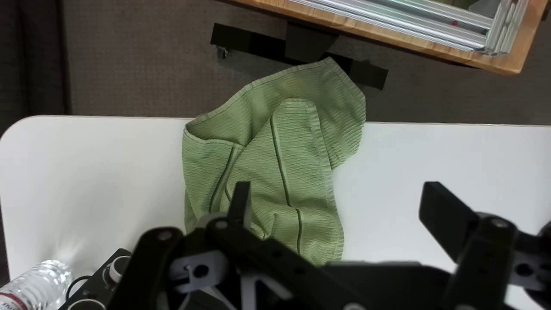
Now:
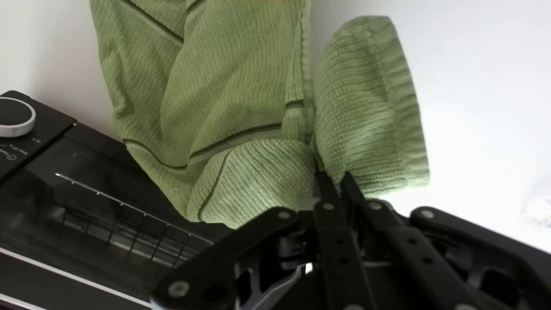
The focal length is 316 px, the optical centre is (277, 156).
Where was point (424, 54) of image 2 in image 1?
[386, 226]
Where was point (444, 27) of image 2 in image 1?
[394, 212]
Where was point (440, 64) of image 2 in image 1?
[396, 232]
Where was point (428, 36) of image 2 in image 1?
[386, 217]
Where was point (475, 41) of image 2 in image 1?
[413, 220]
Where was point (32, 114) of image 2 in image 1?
hidden
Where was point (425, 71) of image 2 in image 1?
[388, 236]
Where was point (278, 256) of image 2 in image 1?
on the gripper
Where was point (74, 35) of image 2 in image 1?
[168, 214]
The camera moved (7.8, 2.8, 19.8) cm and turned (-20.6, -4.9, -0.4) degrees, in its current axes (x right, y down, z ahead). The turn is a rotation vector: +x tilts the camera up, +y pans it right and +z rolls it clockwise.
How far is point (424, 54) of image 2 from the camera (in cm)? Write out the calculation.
Same point in image 1: (386, 226)
Lens distortion: small
Without the rotation = (386, 226) rotated by (20.6, 4.9, 0.4) degrees = (415, 112)
Disparity in y = 112 - 54 = 58 px
Pixels from centre = 112 - 156 = -44 px
Depth = (focal length × move down - pixels from centre × move ahead) / disparity = (316 × 2.8 - (-44) × 19.8) / 58 = (884.8 - (-871.2)) / 58 = 1756 / 58 = 30.3 cm
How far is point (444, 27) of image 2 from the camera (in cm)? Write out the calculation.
Same point in image 1: (394, 212)
Lens distortion: small
Without the rotation = (394, 212) rotated by (20.6, 4.9, 0.4) degrees = (426, 98)
Disparity in y = 98 - 27 = 71 px
Pixels from centre = 98 - 156 = -58 px
Depth = (focal length × move down - pixels from centre × move ahead) / disparity = (316 × 2.8 - (-58) × 19.8) / 71 = (884.8 - (-1148.4)) / 71 = 2033.2 / 71 = 28.6 cm
